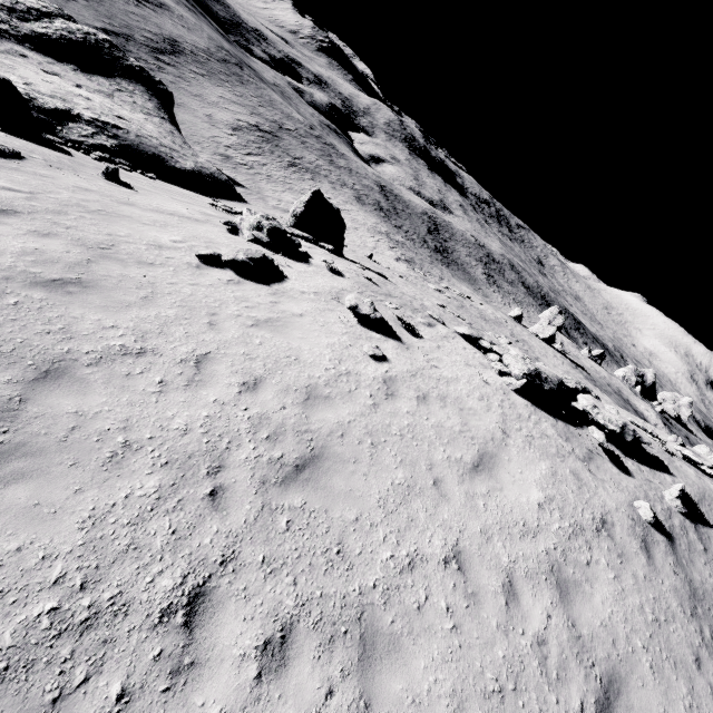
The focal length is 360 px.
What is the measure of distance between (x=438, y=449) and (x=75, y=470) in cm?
635

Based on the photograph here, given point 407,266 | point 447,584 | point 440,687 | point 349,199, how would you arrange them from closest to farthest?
point 440,687 < point 447,584 < point 407,266 < point 349,199

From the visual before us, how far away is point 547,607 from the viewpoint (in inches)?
244

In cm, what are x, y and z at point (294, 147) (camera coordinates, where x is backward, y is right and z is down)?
(-5981, -1037, -3505)

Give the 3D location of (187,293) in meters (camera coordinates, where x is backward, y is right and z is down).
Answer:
(-8.55, -4.05, -1.51)

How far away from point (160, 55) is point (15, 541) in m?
71.8

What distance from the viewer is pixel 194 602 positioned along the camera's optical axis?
4137mm

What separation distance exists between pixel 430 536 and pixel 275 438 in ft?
10.5

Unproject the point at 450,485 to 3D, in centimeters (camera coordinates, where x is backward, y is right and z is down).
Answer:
(-726, 192, 262)

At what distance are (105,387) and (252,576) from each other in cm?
369

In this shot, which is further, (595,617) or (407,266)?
(407,266)

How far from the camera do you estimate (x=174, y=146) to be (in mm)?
26000

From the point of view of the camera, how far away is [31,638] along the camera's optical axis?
3.38m

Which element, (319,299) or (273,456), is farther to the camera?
(319,299)

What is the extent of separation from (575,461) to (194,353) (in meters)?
9.59

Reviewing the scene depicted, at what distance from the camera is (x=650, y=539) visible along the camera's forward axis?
8312mm

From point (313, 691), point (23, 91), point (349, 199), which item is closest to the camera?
point (313, 691)

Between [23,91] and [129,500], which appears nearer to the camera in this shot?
[129,500]

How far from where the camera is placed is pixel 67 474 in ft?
14.8

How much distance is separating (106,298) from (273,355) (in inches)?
137

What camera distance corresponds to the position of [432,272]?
156 ft

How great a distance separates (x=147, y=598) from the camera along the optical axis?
398 cm

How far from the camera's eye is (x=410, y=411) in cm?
833
